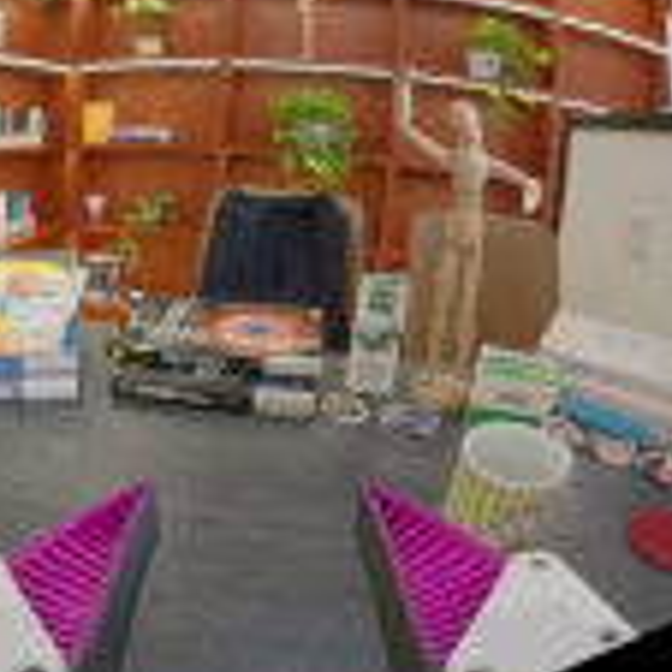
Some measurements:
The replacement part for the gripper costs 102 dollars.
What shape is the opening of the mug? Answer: Round
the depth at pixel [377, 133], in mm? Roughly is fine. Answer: Approx. 2389 millimeters.
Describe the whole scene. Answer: A dark grey tabletop holds books, a wooden figure, a patterned mug and several small items, with two gripper fingers in the foreground. Behind it are chairs, one with a dark garment over its back. Reddish-brown shelves with plants and books fill the background.
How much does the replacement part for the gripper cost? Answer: The replacement part costs 102 dollars.
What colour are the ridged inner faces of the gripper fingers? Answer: Magenta
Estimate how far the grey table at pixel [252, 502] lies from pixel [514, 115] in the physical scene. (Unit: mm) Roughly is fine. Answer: Approx. 2496 millimeters.
